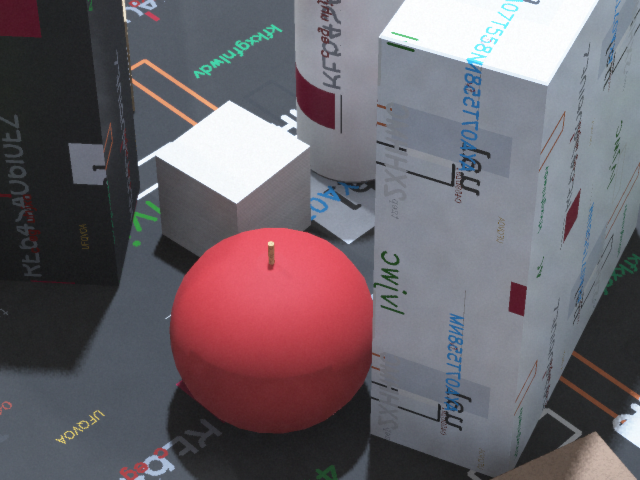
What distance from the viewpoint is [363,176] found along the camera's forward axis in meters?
0.88

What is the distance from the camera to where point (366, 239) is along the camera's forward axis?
86.4cm

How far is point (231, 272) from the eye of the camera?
74.3cm

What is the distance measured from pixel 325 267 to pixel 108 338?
0.404ft

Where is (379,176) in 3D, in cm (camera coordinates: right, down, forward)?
(2.1, -2.3, 67.9)

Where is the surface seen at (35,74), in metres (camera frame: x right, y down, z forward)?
(-0.114, -0.066, 0.760)

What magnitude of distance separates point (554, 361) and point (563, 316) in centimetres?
2.2

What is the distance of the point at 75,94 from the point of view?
0.77 m

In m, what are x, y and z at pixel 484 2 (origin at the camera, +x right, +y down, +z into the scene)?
(0.056, -0.081, 0.648)

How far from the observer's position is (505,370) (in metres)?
0.72

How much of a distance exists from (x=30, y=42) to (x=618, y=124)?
235 mm

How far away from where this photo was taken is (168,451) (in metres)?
0.78

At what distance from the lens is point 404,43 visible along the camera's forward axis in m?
0.63

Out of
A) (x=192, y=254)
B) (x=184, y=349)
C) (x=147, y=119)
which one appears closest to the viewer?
(x=184, y=349)

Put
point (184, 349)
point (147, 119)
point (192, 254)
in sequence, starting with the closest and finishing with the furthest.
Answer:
point (184, 349) < point (192, 254) < point (147, 119)

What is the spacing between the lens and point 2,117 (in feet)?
2.55

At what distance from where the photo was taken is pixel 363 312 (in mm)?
751

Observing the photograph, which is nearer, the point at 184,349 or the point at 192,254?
the point at 184,349

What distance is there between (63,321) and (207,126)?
0.11 meters

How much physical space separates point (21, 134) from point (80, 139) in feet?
0.08

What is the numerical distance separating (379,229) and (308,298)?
5.3cm

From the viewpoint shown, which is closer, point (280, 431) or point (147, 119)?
point (280, 431)
